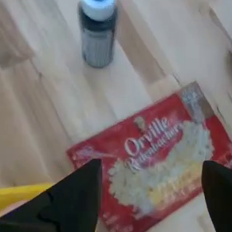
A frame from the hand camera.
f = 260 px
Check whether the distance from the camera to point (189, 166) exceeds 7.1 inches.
Yes.
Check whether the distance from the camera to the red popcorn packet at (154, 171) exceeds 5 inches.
Yes.
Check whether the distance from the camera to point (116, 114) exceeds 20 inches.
No.
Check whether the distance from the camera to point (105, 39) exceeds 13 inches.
No.
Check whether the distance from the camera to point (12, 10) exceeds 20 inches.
No.
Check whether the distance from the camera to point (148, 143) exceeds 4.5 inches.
Yes.
